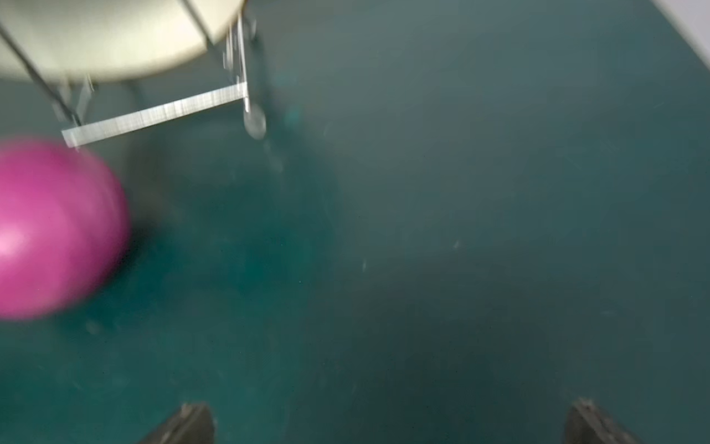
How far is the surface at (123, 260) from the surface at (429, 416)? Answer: approximately 19.3 centimetres
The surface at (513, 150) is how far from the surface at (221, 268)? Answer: approximately 19.2 centimetres
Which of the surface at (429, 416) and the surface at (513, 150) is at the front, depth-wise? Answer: the surface at (429, 416)
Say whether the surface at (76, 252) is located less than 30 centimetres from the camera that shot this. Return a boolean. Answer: true
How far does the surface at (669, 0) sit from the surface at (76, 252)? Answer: approximately 49.0 centimetres
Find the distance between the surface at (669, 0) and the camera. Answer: approximately 32.2 centimetres
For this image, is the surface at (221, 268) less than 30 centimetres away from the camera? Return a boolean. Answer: true
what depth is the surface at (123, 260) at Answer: approximately 23.3 centimetres
